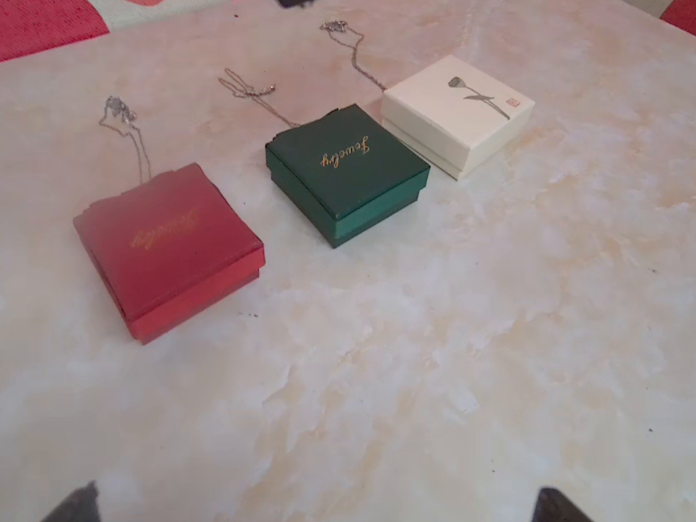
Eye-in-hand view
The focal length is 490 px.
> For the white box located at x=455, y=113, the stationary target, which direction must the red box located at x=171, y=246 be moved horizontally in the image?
right
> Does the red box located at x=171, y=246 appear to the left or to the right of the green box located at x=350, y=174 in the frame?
left
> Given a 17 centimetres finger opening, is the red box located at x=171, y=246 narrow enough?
yes
